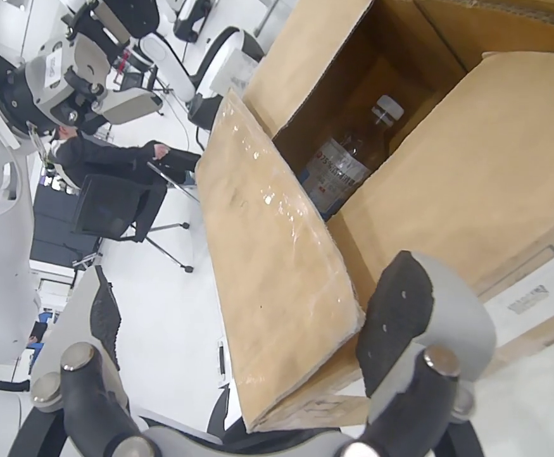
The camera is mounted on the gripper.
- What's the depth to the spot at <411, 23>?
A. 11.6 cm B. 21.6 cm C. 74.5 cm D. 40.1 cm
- B
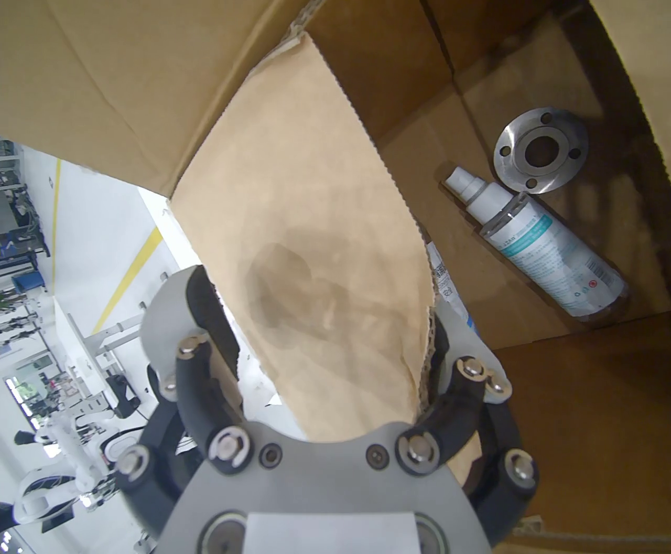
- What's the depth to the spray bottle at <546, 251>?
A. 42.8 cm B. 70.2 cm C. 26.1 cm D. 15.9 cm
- D
